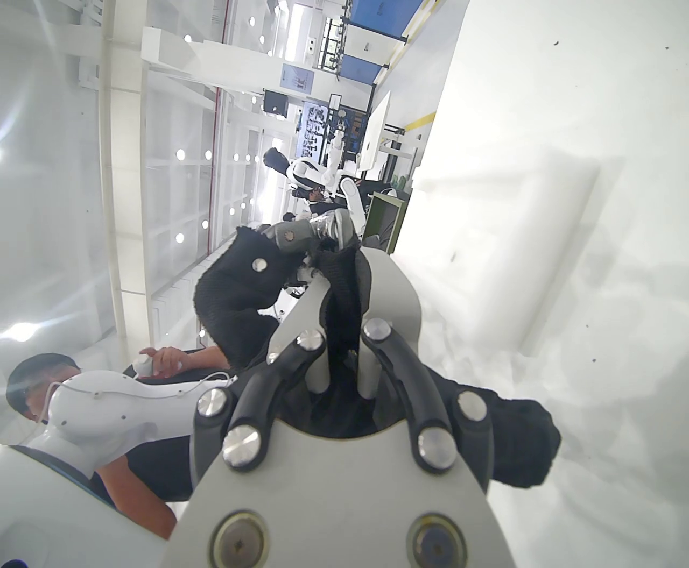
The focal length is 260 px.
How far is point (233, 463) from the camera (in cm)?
5.5
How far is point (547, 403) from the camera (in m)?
0.18
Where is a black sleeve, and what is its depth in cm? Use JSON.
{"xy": [230, 295], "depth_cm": 10.9}
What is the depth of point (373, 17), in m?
3.39
